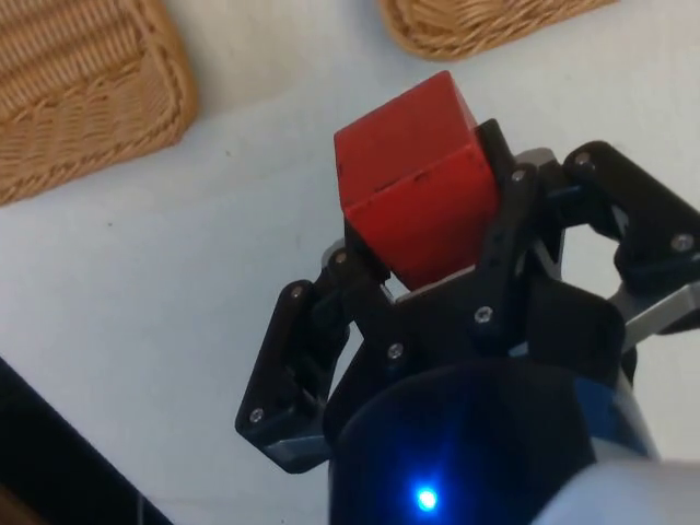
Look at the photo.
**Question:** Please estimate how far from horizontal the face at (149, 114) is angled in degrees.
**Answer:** 67

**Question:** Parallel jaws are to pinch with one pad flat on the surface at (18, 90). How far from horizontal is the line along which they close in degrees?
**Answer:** 86

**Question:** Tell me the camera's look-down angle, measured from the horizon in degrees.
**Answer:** 52

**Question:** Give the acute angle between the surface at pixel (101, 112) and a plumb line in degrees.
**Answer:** 21

